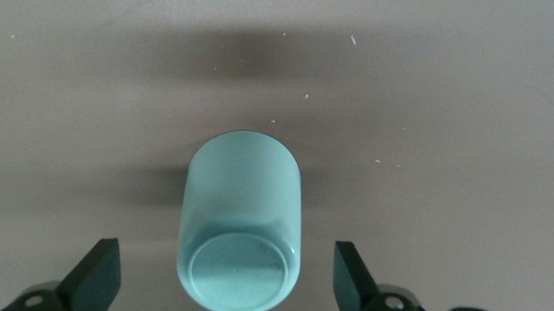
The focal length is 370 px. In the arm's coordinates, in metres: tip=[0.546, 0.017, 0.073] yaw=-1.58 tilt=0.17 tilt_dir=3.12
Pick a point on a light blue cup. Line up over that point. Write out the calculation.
Light blue cup: at (238, 257)
Going straight down, the gripper lands at: (230, 250)
Gap right in the picture ≈ 0.004 m
Gap up in the picture ≈ 0.002 m
Picture right, in the arm's axes = (cos(yaw), sin(yaw)) = (cos(-1.58), sin(-1.58)) = (-0.009, -1.000)
Picture up, in the arm's axes = (-sin(yaw), cos(yaw)) = (1.000, -0.009)
Move = gap right * picture right + gap up * picture up = 0.004 * (-0.009, -1.000) + 0.002 * (1.000, -0.009) = (0.002, -0.004) m
Target = tip + move = (0.546, 0.017) + (0.002, -0.004) = (0.548, 0.013) m
Distance to move = sqrt(0.002^2 + (-0.004)^2) = 0.004 m
Lined up before the move (within 0.02 m)? 0.004 < 0.02, so yes
